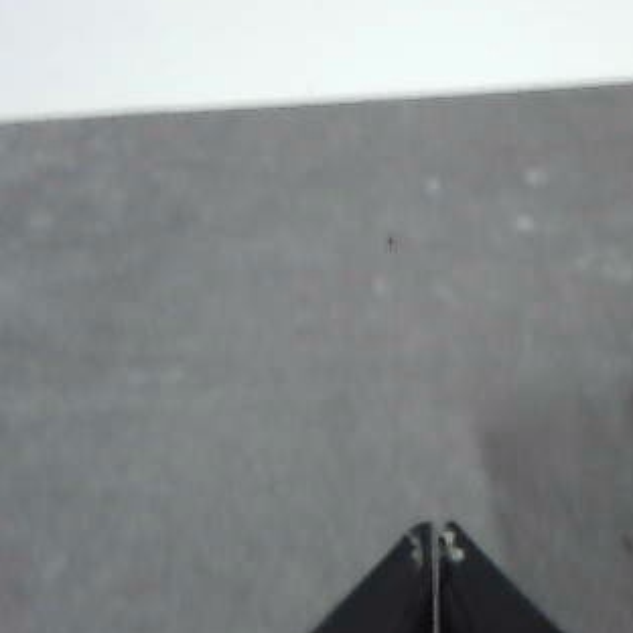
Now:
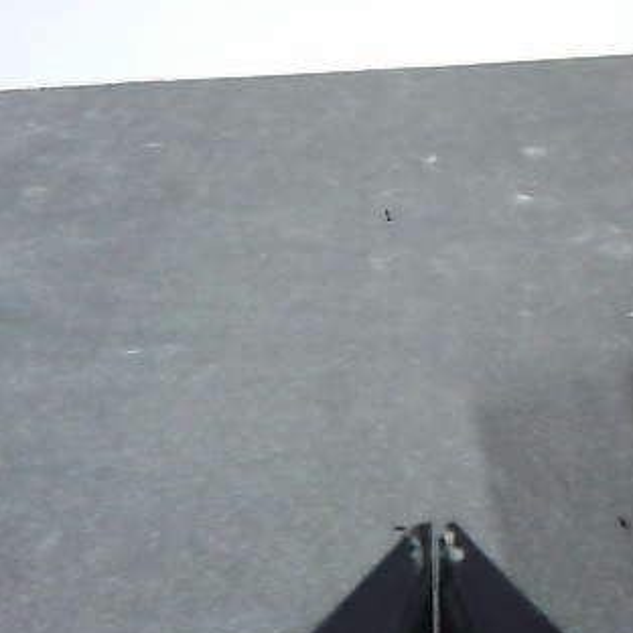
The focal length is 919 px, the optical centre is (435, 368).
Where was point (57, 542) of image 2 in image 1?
[63, 566]
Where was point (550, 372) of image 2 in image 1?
[553, 394]
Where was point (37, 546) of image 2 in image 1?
[43, 570]
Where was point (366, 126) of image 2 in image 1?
[369, 153]
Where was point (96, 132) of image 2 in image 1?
[102, 161]
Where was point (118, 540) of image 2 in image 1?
[124, 564]
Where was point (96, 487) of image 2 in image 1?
[102, 511]
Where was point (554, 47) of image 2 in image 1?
[555, 75]
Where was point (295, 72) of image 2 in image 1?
[298, 100]
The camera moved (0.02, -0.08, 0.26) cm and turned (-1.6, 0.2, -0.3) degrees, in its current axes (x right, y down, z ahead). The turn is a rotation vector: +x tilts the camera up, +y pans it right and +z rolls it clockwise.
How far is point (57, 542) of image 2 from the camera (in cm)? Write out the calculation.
In image 1: (63, 566)
Lens distortion: small
Corrected for the turn = (63, 566) rotated by (1.6, -0.2, 0.3) degrees = (60, 538)
Shift in y = 538 - 542 = -4 px, too small to triangulate
Depth by eye ~ 29.8 cm
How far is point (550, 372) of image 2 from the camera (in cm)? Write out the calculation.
In image 1: (553, 394)
Lens distortion: small
Corrected for the turn = (553, 394) rotated by (1.6, -0.2, 0.3) degrees = (550, 369)
Shift in y = 369 - 372 = -3 px, too small to triangulate
Depth by eye ~ 36.8 cm
